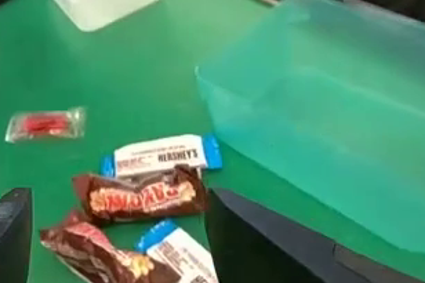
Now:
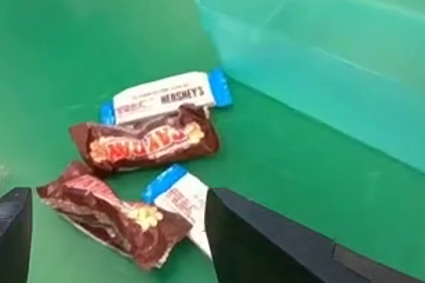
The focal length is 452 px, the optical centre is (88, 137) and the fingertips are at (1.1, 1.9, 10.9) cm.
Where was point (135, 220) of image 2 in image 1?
[129, 267]
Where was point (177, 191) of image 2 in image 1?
[168, 244]
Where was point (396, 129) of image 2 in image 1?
[367, 202]
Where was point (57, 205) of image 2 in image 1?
[56, 248]
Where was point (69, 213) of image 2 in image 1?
[67, 257]
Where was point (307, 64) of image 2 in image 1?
[292, 137]
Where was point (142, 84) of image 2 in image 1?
[142, 142]
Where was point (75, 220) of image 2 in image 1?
[71, 264]
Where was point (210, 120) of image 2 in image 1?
[202, 181]
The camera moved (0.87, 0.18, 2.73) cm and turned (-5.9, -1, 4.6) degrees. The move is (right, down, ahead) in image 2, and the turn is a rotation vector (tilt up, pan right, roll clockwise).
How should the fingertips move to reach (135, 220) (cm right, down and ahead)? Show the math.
In image 1: (129, 267)
Lens distortion: small
Without the rotation = (129, 267) rotated by (5.9, 1, -4.6) degrees = (144, 214)
Disparity in x = 144 - 135 = 9 px, too small to triangulate
Estimated depth ~ 25.0 cm
Right of the camera = (x - centre x) * depth / focal length = (135 - 88) * 25.0 / 452 = 2.6 cm
Down from the camera = (y - centre y) * depth / focal length = (220 - 137) * 25.0 / 452 = 4.6 cm
From the fingertips = (right, down, depth) - fingertips = (2.6, 4.6, 25.0) - (1.1, 1.9, 10.9) = (1.5, 2.7, 14.1) cm
Between the fingers? no
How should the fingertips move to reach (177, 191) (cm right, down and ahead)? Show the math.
In image 1: (168, 244)
Lens distortion: small
Without the rotation = (168, 244) rotated by (5.9, 1, -4.6) degrees = (181, 189)
Disparity in x = 181 - 177 = 4 px, too small to triangulate
Estimated depth ~ 27.6 cm
Right of the camera = (x - centre x) * depth / focal length = (177 - 88) * 27.6 / 452 = 5.4 cm
Down from the camera = (y - centre y) * depth / focal length = (191 - 137) * 27.6 / 452 = 3.3 cm
From the fingertips = (right, down, depth) - fingertips = (5.4, 3.3, 27.6) - (1.1, 1.9, 10.9) = (4.3, 1.4, 16.7) cm
Between the fingers? no
